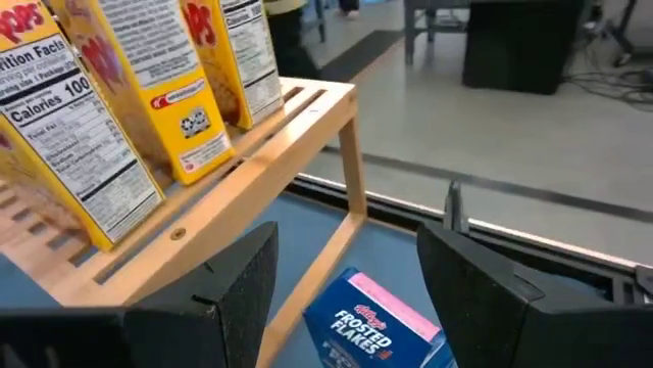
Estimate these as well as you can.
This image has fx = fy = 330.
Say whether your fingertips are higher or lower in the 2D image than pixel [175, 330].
Higher.

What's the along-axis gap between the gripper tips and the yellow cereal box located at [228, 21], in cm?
12 centimetres.

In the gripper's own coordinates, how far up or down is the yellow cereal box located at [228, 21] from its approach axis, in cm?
8 centimetres up.

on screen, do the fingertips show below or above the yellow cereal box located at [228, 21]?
Below.

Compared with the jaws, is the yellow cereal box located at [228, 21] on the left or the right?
Left.

